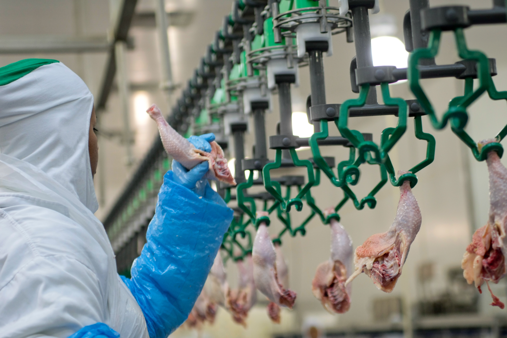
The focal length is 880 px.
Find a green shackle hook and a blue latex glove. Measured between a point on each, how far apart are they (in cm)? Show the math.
Green shackle hook: at (370, 144), depth ≈ 145.3 cm
Blue latex glove: at (197, 171), depth ≈ 193.8 cm
Gap in the image plane ≈ 32.1 cm
Depth gap = 193.8 - 145.3 = 48.5 cm
Straight-line distance = sqrt(gap in the image plane^2 + depth gap^2) = sqrt(32.1^2 + 48.5^2) = 58.2 cm
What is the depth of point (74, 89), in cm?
183.5
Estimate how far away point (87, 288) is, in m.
1.614
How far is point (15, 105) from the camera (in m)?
1.760
